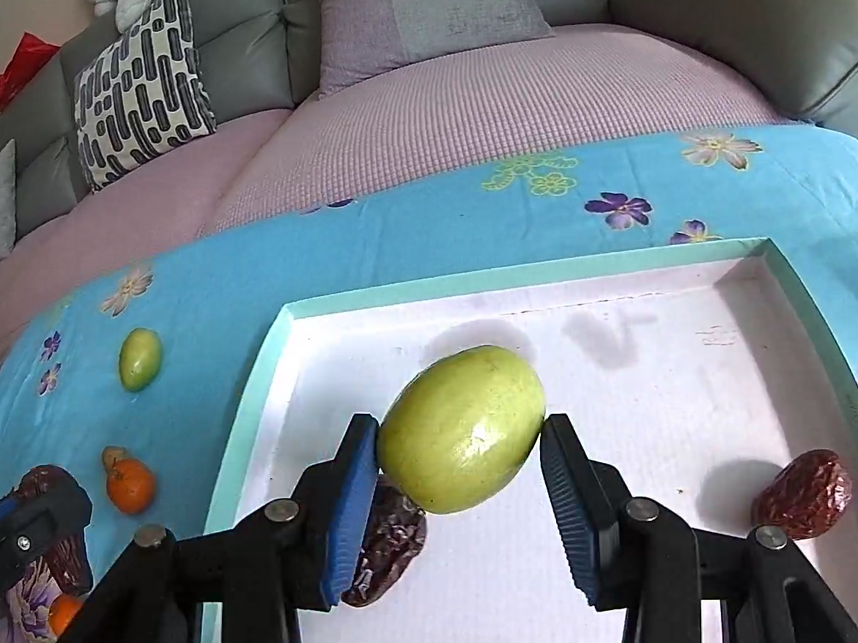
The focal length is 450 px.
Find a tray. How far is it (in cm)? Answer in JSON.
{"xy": [696, 367], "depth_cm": 19.4}
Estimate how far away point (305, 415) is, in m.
0.229
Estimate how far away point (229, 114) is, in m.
0.832
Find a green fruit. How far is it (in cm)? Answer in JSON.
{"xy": [459, 429], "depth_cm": 10.3}
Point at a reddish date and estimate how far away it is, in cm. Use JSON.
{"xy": [810, 496], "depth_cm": 11.3}
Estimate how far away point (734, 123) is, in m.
0.373
